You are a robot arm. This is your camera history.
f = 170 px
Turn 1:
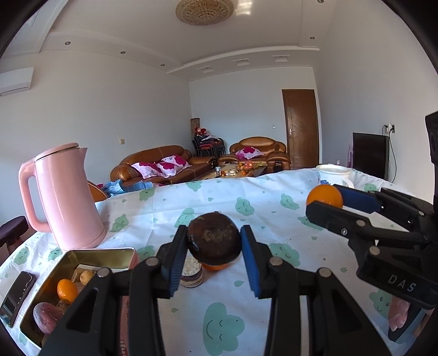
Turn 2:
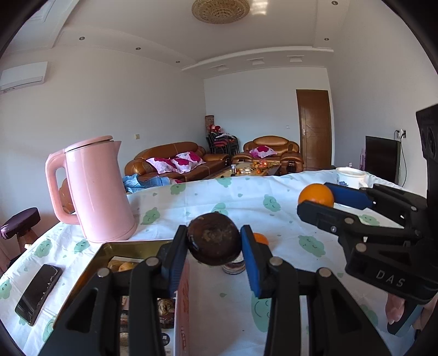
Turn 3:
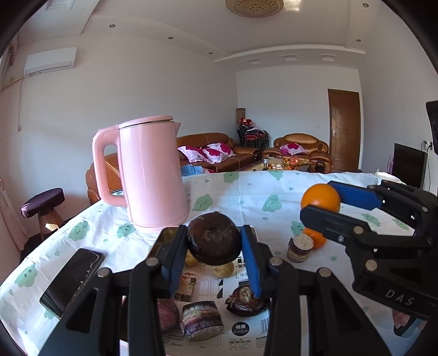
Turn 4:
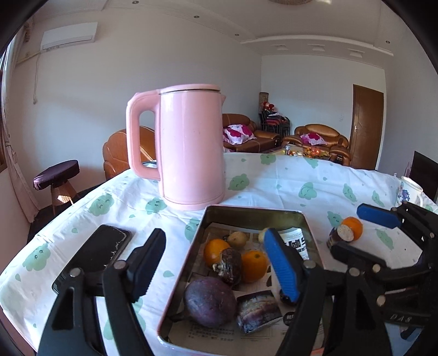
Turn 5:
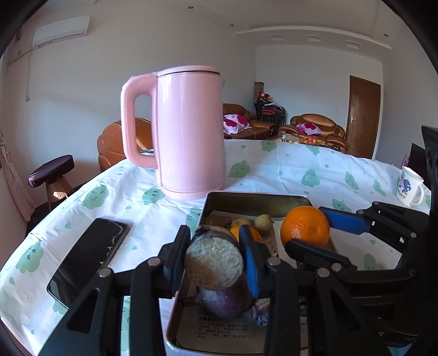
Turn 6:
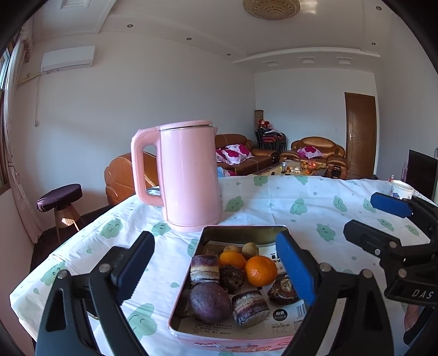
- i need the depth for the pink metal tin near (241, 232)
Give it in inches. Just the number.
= 11.2
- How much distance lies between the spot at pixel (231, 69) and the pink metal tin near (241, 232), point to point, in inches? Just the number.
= 170.8
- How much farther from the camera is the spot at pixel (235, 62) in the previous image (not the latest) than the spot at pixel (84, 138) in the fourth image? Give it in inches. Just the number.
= 60.0
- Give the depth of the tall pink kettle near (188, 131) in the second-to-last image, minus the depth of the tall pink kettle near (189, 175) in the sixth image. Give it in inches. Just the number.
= -2.9
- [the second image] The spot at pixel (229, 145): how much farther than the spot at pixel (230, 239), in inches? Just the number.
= 156.5
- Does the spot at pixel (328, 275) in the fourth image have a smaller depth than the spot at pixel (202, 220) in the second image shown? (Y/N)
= Y
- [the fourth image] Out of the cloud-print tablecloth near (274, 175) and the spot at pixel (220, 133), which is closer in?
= spot at pixel (220, 133)
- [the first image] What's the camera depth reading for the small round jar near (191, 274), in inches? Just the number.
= 7.3
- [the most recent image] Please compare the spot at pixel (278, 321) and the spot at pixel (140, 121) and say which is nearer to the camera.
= spot at pixel (278, 321)
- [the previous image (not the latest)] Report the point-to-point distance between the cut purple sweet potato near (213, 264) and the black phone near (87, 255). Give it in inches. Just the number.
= 7.5
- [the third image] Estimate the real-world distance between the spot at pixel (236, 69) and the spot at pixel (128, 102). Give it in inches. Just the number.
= 136.1
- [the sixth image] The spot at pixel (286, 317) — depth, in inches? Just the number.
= 5.7
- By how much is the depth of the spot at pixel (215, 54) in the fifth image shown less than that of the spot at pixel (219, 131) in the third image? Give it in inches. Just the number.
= 52.1
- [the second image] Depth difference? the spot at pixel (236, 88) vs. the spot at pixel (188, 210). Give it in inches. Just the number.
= 140.9
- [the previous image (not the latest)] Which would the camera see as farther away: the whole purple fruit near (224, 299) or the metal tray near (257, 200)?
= metal tray
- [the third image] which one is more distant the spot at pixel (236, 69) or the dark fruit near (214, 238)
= spot at pixel (236, 69)
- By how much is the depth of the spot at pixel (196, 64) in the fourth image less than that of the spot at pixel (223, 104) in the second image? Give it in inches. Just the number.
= 74.4
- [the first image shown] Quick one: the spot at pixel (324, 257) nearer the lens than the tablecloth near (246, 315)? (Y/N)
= N
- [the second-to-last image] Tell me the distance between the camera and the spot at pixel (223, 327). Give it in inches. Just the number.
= 4.3
